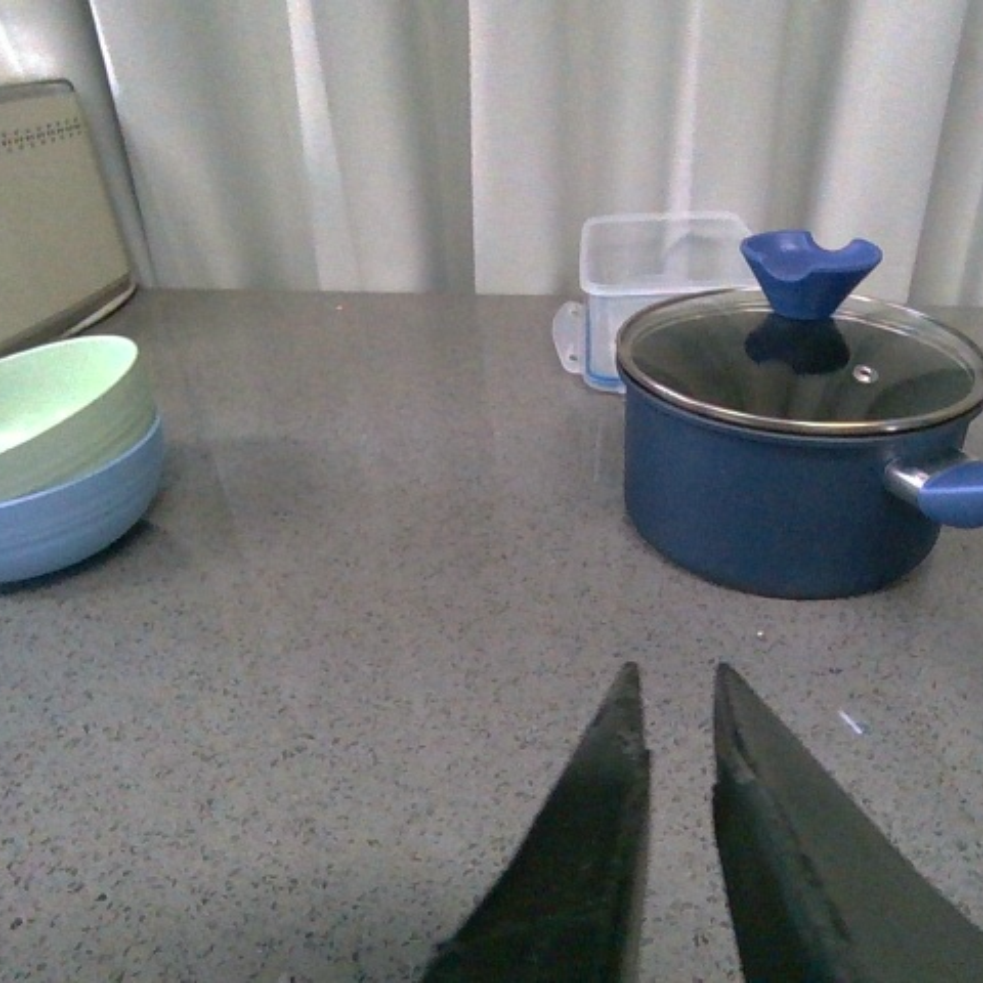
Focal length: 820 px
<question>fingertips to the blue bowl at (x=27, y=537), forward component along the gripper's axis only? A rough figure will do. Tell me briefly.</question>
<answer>Something like 213mm.</answer>
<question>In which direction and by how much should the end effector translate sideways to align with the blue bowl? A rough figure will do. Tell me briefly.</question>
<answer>About 248mm left.</answer>
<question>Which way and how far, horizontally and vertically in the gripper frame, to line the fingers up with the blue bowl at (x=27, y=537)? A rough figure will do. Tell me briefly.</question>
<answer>Move the gripper 248mm left and 116mm down.</answer>
